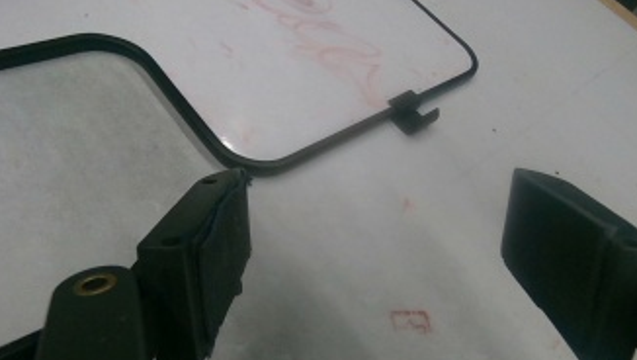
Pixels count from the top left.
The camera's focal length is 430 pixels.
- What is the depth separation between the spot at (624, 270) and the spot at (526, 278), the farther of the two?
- 2.5 cm
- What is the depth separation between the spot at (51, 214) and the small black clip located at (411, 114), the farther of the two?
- 6.3 cm
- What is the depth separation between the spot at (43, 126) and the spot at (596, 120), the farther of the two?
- 10.0 cm
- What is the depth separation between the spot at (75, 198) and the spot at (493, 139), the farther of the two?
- 7.2 cm
